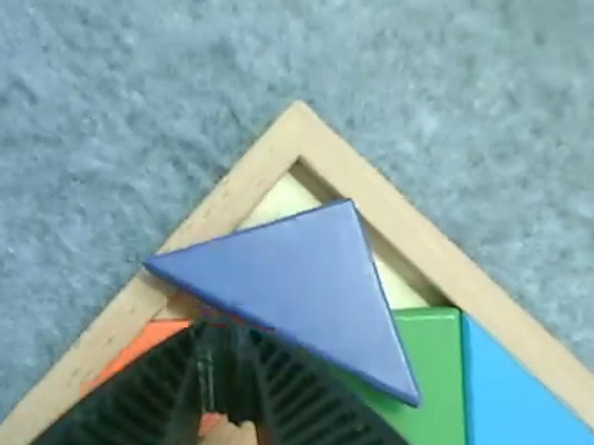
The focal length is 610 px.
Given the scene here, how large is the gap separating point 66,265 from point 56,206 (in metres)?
0.014

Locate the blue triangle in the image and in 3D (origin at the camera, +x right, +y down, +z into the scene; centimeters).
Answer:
(294,280), at (-0.1, 1.2, 12.8)

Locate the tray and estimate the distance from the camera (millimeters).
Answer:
[121,325], 135 millimeters

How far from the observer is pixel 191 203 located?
0.478 feet

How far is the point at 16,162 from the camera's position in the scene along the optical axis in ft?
0.466

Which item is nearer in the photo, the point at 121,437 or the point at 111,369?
the point at 121,437

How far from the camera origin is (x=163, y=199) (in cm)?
14.5

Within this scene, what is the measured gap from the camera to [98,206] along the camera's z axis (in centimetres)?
14.3

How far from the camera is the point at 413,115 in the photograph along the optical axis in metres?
0.151

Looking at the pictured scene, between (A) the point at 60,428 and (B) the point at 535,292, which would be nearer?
(A) the point at 60,428

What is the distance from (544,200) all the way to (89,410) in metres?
0.116

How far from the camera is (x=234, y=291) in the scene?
12.8cm

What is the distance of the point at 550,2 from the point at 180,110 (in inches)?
3.73

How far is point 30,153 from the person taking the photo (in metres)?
0.142

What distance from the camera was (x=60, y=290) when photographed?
0.468ft

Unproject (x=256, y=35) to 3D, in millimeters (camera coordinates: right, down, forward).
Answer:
(-10, -45, 147)

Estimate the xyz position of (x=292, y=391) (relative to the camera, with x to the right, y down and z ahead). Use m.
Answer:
(-0.001, 0.028, 0.102)

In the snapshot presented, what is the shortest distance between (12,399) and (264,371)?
0.072 meters
